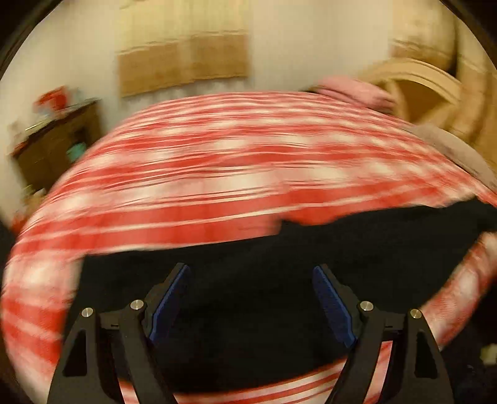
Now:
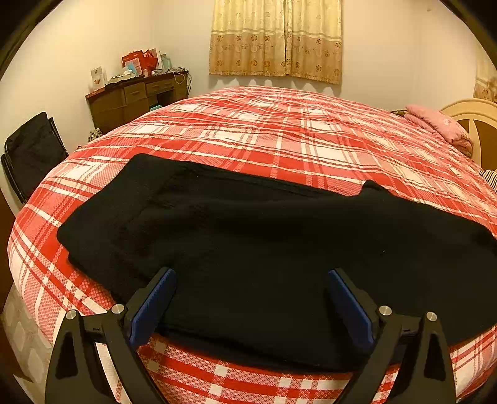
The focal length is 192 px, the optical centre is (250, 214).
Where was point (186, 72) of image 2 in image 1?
[98, 101]
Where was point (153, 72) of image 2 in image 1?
[68, 109]
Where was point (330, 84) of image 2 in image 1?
[241, 78]
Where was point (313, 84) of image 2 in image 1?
[223, 82]
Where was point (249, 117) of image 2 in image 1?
[161, 156]
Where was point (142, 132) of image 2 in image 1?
[71, 209]
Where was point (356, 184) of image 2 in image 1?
[268, 213]
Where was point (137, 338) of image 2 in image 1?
on the gripper
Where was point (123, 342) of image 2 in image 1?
on the gripper
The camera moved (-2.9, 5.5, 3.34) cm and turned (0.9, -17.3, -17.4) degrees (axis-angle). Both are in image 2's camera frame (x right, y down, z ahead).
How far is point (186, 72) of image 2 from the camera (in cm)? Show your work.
Same point in image 1: (98, 101)
Lens distortion: too large to triangulate
Depth by eye ≈ 175.1 cm
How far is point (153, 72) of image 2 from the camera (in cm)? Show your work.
Same point in image 1: (68, 109)
Lens distortion: too large to triangulate
Depth by eye ≈ 150.9 cm
